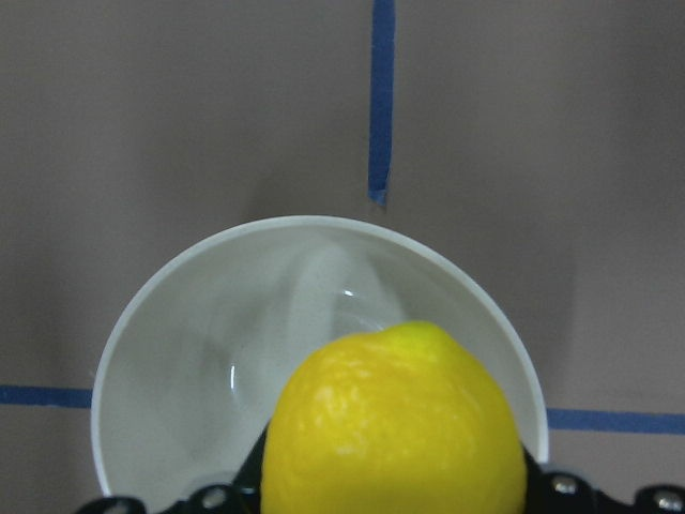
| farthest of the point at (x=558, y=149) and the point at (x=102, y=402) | The point at (x=558, y=149). |
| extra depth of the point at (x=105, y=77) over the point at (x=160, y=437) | 34 millimeters. |
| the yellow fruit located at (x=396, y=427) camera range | 115 millimeters. |
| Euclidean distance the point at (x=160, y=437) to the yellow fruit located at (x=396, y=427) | 119 millimeters. |
